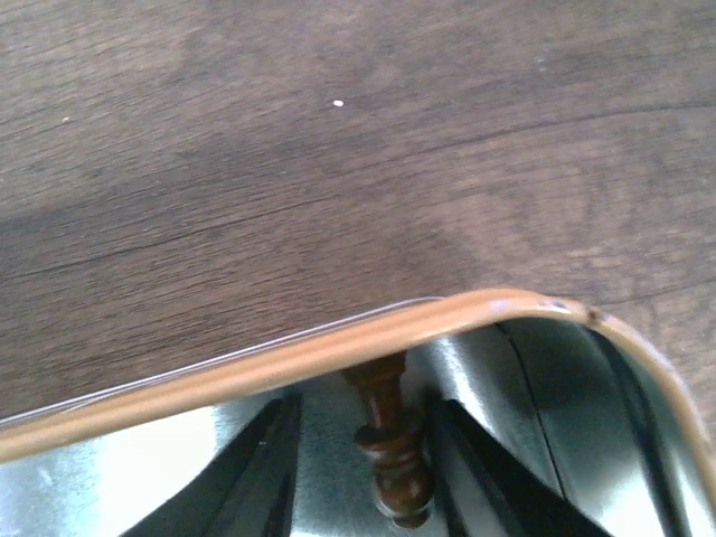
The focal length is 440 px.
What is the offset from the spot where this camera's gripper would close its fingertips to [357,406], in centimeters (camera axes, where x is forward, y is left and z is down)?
(0.7, 0.1, -0.2)

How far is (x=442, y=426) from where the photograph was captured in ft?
0.28

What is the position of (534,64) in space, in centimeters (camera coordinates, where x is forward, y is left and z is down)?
(11.1, -4.6, -5.3)

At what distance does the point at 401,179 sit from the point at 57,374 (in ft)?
0.31

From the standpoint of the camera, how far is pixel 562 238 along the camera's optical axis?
10.7 centimetres

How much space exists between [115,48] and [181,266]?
60 mm

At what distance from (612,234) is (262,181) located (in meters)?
0.09

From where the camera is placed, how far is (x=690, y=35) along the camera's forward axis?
0.367ft

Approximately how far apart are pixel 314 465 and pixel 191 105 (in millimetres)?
94

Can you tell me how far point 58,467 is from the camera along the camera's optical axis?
100 millimetres

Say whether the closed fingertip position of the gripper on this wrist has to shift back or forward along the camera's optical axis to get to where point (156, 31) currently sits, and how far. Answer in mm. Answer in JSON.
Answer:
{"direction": "forward", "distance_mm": 17}

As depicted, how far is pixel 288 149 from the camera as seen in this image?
0.11 meters

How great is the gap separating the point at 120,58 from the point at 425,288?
0.321 ft

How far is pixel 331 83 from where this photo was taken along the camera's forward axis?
0.364 ft

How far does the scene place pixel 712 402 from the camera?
103 millimetres

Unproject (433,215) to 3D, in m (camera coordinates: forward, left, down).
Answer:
(0.108, -0.019, -0.013)

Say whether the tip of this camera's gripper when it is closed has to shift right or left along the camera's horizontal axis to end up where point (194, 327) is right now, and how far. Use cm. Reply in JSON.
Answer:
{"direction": "left", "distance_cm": 4.1}

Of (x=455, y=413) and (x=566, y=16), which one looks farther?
(x=566, y=16)

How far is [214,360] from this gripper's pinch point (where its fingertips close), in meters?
0.04

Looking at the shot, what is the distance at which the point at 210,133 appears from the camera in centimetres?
11.0

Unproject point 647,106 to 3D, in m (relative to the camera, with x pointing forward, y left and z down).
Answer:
(0.110, -0.074, -0.041)

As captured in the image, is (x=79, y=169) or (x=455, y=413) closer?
(x=455, y=413)

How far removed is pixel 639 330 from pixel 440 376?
5.0 centimetres

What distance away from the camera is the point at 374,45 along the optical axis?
0.11 meters
